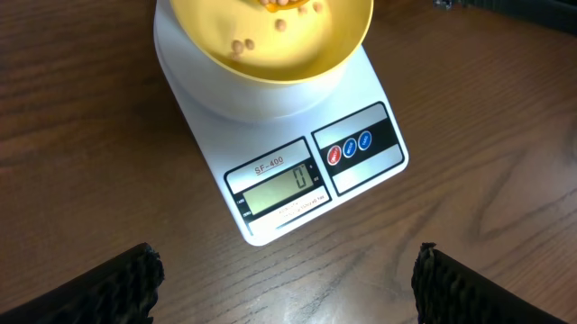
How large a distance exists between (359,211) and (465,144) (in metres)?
0.13

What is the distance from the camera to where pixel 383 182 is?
0.853ft

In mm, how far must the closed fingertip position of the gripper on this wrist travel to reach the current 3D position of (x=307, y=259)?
154

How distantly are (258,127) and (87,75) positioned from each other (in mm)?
137

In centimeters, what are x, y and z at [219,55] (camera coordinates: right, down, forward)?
(-4.8, -7.1, 19.4)

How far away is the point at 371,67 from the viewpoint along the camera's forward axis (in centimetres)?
24.2

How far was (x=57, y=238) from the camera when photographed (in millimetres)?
207

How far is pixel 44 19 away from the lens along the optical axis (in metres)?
0.22

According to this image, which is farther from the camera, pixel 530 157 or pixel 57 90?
pixel 530 157

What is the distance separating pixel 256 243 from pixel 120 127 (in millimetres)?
136

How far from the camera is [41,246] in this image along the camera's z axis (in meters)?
0.20

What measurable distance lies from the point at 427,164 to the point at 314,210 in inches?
4.76

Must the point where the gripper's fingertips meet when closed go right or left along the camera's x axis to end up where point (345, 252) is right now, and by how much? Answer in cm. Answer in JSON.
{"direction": "right", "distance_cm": 4.7}

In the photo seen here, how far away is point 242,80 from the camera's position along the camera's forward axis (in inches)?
7.44

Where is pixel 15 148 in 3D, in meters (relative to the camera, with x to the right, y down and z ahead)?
(-0.197, -0.010, 0.207)

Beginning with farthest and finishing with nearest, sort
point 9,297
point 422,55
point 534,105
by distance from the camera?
point 534,105 → point 422,55 → point 9,297

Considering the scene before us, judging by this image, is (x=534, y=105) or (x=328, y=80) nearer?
(x=328, y=80)

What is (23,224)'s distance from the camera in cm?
20.4

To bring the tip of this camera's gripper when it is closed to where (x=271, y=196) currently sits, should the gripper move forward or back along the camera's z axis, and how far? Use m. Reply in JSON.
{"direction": "forward", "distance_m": 0.126}

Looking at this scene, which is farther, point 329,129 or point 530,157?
point 530,157

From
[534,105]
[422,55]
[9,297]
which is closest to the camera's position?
[9,297]

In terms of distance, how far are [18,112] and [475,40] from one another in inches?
15.82

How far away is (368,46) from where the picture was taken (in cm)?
26.8

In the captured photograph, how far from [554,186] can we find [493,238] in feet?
0.30

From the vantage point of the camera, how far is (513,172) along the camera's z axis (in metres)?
0.29

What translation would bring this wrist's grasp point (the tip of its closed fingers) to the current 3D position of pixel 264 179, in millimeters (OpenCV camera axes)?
(-19, -21, 124)

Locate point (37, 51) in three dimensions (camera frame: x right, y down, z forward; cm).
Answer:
(-18.9, -8.2, 21.6)
